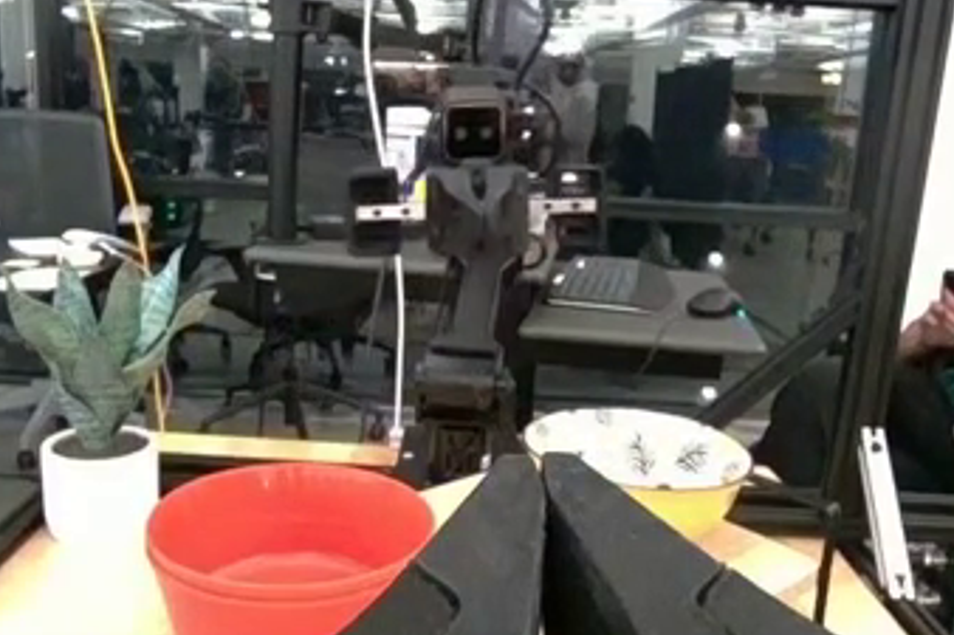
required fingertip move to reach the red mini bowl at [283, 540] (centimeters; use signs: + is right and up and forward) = (-9.5, -19.0, +28.7)
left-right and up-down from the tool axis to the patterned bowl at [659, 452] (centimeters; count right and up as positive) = (+10.7, -19.1)
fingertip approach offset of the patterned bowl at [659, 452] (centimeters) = 38.3
